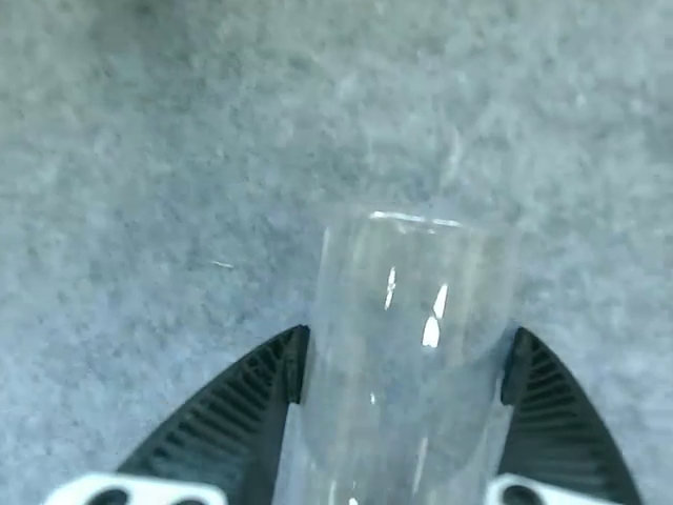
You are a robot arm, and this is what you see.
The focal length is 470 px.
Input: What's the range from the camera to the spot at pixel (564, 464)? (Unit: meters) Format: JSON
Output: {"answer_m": 0.094}
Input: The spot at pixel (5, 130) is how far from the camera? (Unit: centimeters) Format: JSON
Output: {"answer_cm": 16.3}
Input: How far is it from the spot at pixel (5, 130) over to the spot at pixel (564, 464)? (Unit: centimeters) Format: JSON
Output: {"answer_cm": 19.3}
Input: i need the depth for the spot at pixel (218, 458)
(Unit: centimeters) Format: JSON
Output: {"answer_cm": 9.4}
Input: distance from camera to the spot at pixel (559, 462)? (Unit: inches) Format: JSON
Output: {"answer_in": 3.7}
